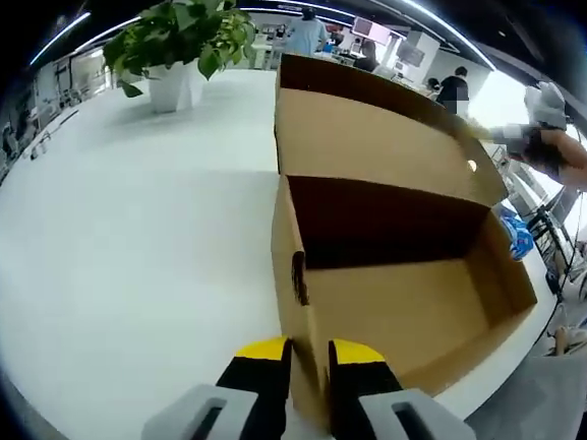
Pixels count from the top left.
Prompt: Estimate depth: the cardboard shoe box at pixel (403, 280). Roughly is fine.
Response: approx. 19 centimetres

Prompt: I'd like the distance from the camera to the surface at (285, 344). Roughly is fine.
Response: approx. 9 centimetres

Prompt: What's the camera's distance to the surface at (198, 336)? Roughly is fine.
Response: approx. 14 centimetres

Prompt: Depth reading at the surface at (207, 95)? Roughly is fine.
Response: approx. 49 centimetres

